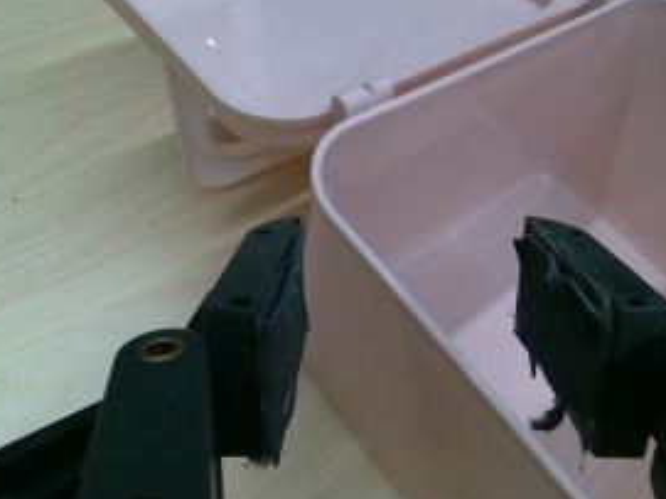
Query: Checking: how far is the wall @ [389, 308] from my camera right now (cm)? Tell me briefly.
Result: It's roughly 14.3cm from the lens.
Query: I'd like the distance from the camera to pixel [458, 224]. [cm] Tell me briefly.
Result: 30.2cm.
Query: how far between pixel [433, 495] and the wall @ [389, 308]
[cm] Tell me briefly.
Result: approx 8.8cm
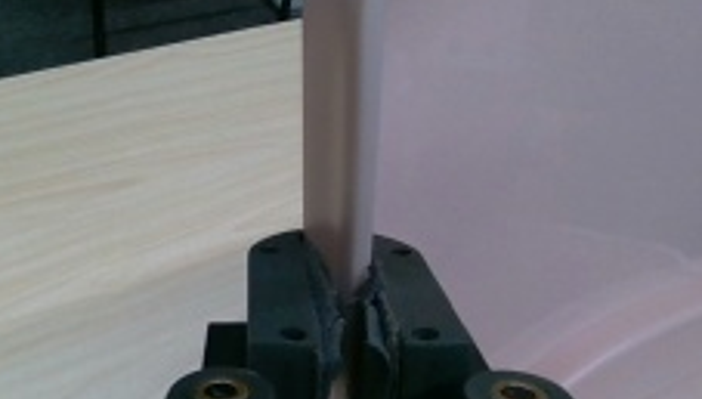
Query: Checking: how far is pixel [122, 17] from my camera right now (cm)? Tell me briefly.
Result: It's roughly 153.1cm from the lens.
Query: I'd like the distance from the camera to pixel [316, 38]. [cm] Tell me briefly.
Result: 9.5cm.
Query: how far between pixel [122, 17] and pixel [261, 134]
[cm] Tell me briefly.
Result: approx 125.1cm
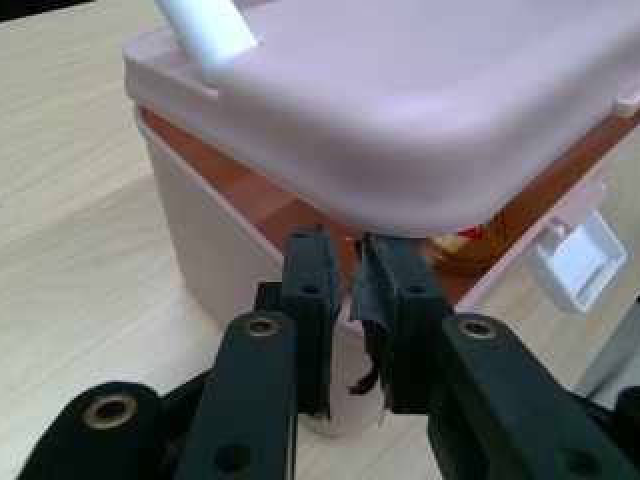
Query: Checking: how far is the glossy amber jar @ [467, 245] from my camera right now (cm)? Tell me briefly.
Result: It's roughly 25.2cm from the lens.
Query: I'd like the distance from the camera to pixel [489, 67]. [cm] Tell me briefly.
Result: 10.0cm.
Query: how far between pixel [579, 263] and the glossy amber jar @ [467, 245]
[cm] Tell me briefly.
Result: approx 8.1cm
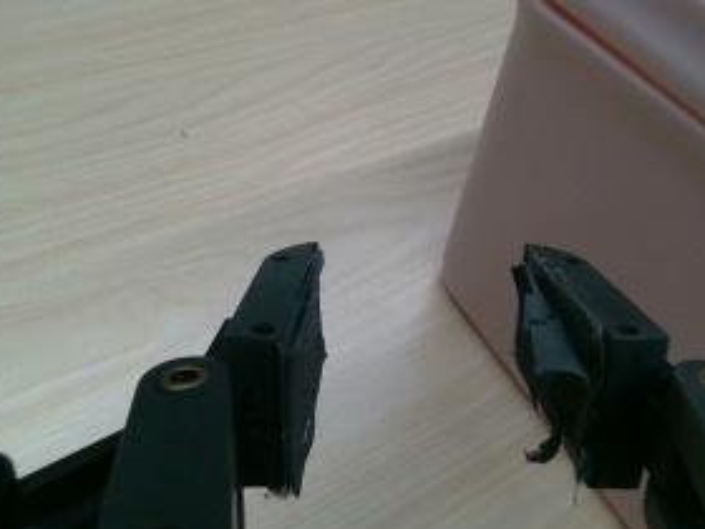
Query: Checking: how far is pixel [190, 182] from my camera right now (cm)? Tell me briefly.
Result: It's roughly 25.8cm from the lens.
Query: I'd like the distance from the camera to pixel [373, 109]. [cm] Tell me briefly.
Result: 30.1cm.
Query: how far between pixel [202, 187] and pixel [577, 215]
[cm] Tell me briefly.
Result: approx 17.1cm
